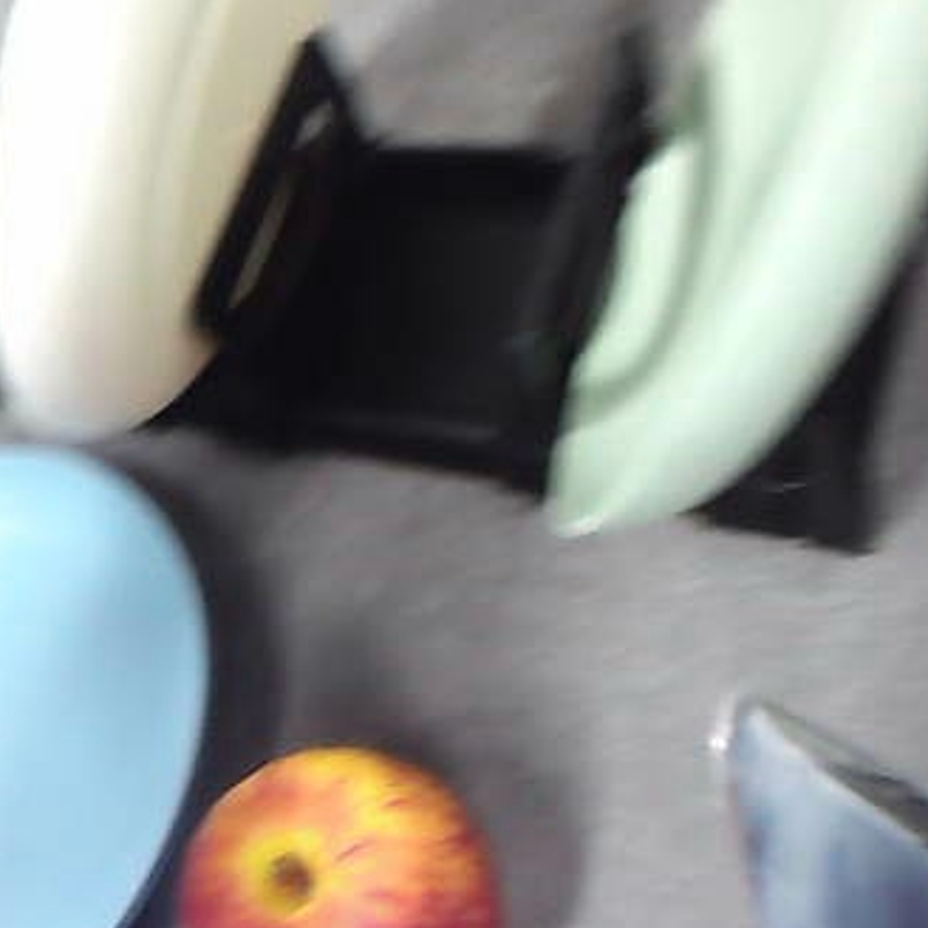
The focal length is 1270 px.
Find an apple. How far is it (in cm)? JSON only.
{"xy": [340, 898], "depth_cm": 27.8}
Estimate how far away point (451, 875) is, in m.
0.287
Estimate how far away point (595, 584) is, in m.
0.356
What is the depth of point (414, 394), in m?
0.403
